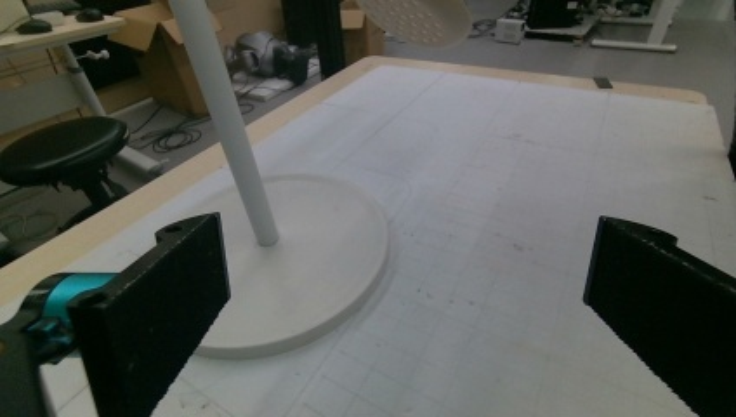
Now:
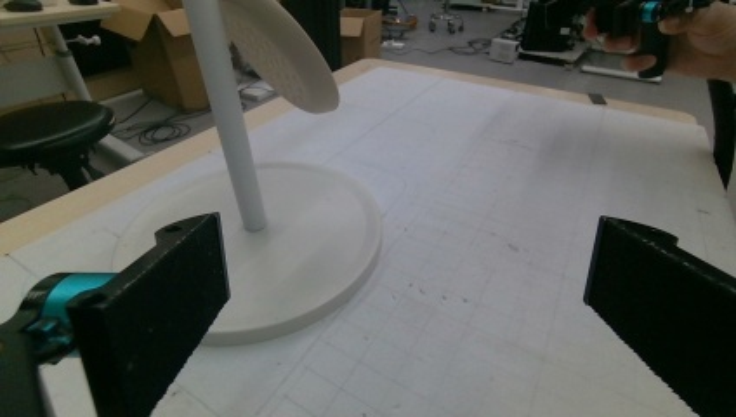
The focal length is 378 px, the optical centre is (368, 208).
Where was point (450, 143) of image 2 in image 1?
[454, 142]
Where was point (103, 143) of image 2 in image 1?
[119, 155]
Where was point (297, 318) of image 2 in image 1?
[312, 330]
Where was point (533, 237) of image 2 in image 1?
[538, 235]
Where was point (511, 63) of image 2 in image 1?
[517, 43]
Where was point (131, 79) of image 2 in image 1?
[140, 88]
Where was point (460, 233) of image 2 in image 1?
[466, 235]
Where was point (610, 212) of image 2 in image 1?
[612, 208]
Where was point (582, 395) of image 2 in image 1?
[586, 391]
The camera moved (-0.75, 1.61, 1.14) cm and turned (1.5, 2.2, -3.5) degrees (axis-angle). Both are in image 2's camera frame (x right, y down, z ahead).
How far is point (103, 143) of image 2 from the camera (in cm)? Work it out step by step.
In image 1: (119, 155)
Lens distortion: small
Without the rotation = (119, 155) rotated by (-1.5, -2.2, 3.5) degrees = (102, 148)
Shift in y = 148 - 143 = 5 px, too small to triangulate
Depth ≈ 179.6 cm
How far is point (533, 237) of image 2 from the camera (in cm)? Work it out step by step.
In image 1: (538, 235)
Lens distortion: small
Without the rotation = (538, 235) rotated by (-1.5, -2.2, 3.5) degrees = (519, 254)
Shift in y = 254 - 237 = 17 px
Pixels from centre = 254 - 208 = 46 px
Depth = (focal length · move down - pixels from centre · move ahead) / shift = (378 · 1.61 - 46 · 1.14) / 17 = (608.58 - 52.44) / 17 = 556.14 / 17 = 32.7 cm
